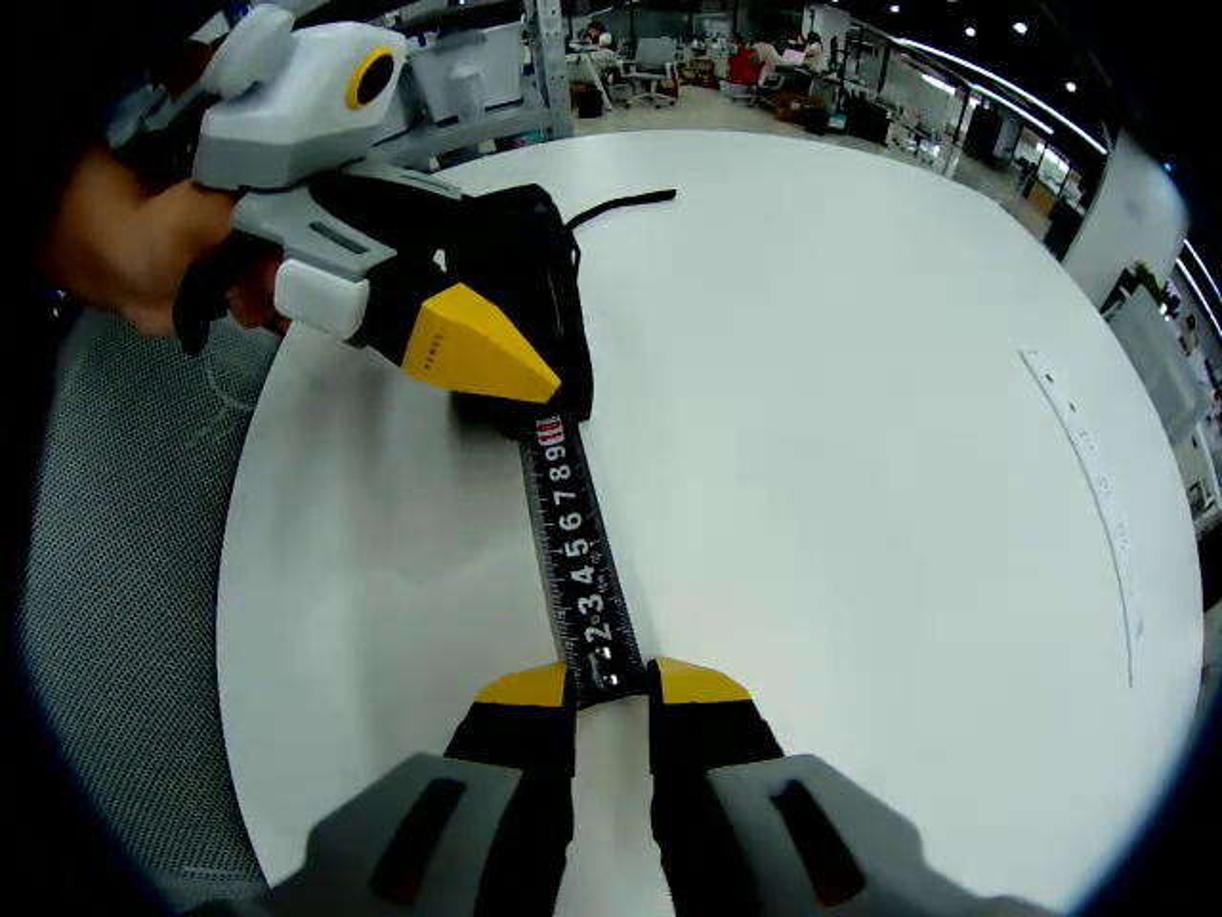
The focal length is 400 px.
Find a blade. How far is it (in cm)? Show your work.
Pixel: (575, 554)
Endpoints: (543, 565), (607, 547)
Span in the image = sqrt((607 - 543)^2 + (565 - 547)^2) = 66 px
Actual span ≈ 2.1 cm
Distance = focal length * actual span / span in the image = 400 * 2.1 / 66 = 12.7 cm
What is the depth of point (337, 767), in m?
0.102
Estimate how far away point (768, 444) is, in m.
0.160
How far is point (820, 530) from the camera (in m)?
0.142
